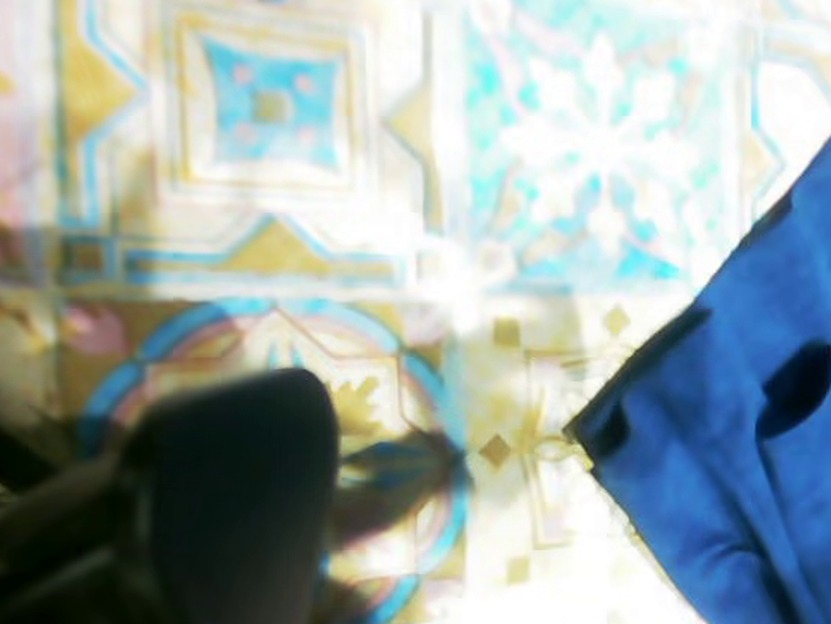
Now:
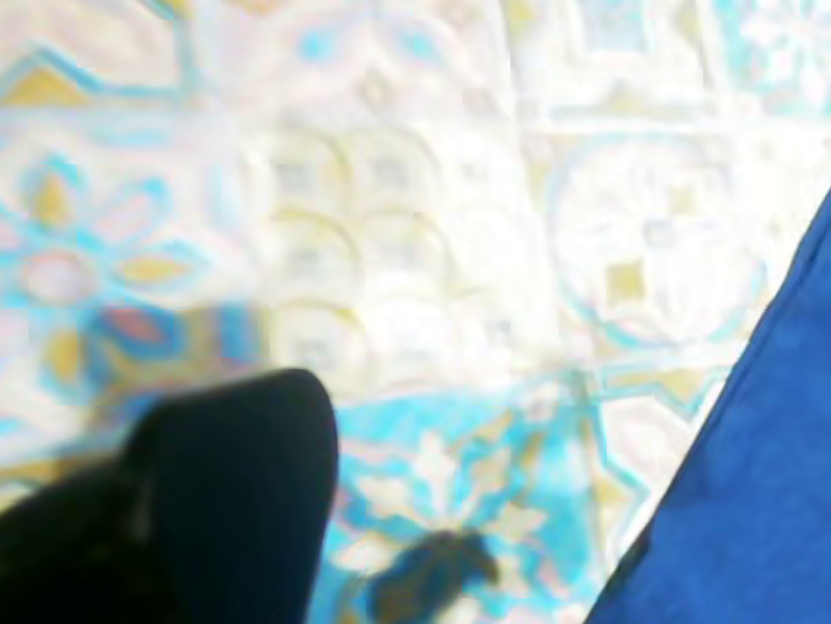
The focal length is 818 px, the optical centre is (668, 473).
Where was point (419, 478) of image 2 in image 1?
[589, 80]
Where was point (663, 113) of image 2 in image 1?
out of view
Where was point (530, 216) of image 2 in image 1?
out of view
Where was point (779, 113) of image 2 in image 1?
out of view
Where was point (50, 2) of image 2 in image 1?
out of view
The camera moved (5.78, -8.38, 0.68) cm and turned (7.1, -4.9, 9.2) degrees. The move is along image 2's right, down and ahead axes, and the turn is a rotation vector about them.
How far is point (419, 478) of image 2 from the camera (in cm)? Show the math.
In image 1: (589, 80)
Lens distortion: small
Without the rotation = (589, 80) rotated by (-7.1, 4.9, -9.2) degrees = (611, 211)
Disparity in y = 211 - 478 = -267 px
Pixels from centre = 211 - 473 = -262 px
Depth = (focal length * move down - pixels from centre * move ahead) / disparity = (818 * (-8.38) - (-262) * 0.68) / (-267) = (-6854.84 - (-178.16)) / (-267) = -6676.68 / (-267) = 25.0 cm
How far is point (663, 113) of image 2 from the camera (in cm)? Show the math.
In image 1: out of view, so can't triangulate
Depth ~ 30.7 cm
